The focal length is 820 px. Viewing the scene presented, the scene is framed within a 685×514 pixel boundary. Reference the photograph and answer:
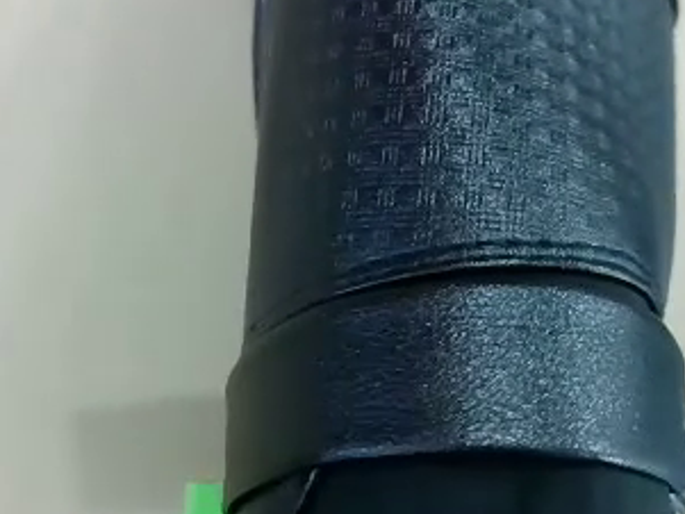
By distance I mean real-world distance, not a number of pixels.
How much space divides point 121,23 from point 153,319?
0.065 meters

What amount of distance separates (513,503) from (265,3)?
10.2cm

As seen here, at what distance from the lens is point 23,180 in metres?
0.166

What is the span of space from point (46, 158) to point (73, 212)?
1.3 cm

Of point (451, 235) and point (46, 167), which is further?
point (46, 167)

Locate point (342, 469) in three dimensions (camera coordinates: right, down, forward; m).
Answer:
(0.000, 0.026, 0.099)

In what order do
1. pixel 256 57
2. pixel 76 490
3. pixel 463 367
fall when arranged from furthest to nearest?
1. pixel 76 490
2. pixel 256 57
3. pixel 463 367

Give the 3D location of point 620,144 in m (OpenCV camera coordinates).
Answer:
(0.043, -0.017, 0.121)

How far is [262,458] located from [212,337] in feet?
0.256

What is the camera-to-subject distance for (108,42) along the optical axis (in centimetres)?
16.2

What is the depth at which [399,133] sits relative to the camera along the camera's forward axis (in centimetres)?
11.5

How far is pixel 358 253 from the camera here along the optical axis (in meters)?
0.112

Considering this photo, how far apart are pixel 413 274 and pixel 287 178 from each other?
30mm

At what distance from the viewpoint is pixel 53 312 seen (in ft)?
0.569

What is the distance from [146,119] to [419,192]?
79 mm

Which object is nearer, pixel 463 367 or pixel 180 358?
pixel 463 367

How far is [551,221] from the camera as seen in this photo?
10.8 cm

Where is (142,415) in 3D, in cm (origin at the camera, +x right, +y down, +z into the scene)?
(-4.6, 3.6, 18.3)

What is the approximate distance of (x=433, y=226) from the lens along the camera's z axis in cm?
10.8

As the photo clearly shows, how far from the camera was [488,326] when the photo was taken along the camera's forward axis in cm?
10.0

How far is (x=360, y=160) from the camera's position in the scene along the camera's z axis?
0.384 feet

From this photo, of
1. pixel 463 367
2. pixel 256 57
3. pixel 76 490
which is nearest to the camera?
pixel 463 367
